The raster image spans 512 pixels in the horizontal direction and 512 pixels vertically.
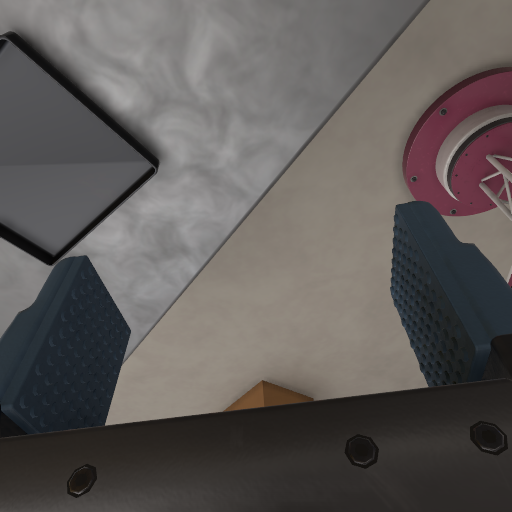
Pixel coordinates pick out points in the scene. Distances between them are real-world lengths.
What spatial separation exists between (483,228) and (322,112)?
154.2cm

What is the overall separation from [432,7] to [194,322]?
5.287ft

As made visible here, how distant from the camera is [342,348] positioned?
223.8 centimetres

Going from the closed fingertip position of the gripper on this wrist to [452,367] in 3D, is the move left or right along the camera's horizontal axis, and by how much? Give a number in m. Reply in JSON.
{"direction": "right", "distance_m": 0.047}

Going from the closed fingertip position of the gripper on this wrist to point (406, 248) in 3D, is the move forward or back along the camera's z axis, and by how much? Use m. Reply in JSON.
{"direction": "back", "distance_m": 0.021}

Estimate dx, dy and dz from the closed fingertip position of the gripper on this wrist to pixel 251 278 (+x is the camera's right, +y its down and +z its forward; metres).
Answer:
(-0.018, 0.099, 1.711)

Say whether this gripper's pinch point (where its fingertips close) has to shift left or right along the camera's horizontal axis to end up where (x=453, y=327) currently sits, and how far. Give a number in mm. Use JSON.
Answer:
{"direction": "right", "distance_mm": 44}

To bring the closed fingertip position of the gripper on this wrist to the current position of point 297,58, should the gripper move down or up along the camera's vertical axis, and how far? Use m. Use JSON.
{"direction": "up", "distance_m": 0.223}

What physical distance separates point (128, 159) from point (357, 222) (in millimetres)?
1305

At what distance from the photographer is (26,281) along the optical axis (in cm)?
62.7

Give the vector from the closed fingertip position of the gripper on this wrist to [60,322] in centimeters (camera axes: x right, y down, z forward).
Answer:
(-4.9, 1.1, -2.6)

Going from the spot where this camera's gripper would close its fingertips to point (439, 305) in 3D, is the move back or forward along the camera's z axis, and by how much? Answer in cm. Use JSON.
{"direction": "back", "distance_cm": 4.2}

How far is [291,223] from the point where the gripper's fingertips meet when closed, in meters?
1.529

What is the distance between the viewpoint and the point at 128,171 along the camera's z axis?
0.507 meters

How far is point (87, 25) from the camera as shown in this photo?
40.3 centimetres

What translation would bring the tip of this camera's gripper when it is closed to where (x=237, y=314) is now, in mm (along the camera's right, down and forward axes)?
(-91, 291, 1871)

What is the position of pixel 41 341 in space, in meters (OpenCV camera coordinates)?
(-0.053, 0.021, 0.097)

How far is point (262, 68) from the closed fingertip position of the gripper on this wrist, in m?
0.374

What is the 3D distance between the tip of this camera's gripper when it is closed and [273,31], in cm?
37.4

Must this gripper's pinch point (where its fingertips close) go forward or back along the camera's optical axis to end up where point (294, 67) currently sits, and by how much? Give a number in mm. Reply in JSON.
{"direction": "forward", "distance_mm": 308}
